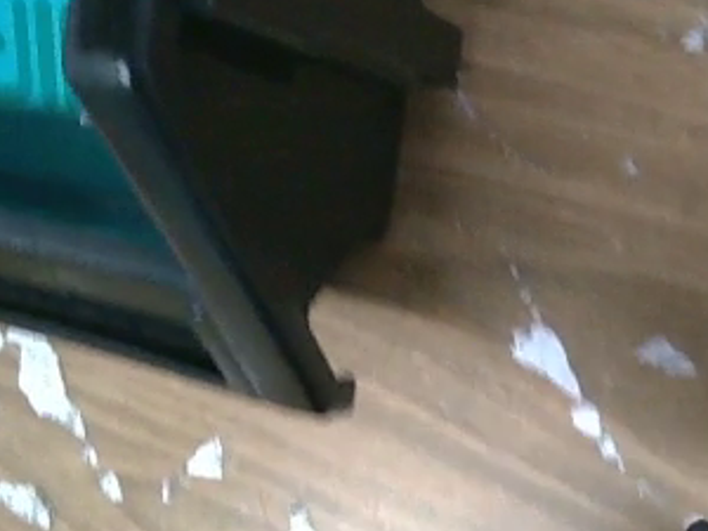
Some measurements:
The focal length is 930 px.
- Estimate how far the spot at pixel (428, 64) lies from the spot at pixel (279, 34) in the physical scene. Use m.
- 0.042 meters
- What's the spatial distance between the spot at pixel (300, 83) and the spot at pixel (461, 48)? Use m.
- 0.044 meters
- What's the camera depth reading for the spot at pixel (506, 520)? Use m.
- 0.150 meters
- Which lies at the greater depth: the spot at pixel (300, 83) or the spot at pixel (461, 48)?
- the spot at pixel (461, 48)
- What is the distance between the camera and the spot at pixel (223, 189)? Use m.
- 0.103 meters
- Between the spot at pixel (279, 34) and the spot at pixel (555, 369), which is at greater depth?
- the spot at pixel (555, 369)
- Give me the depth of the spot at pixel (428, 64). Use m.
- 0.141 meters
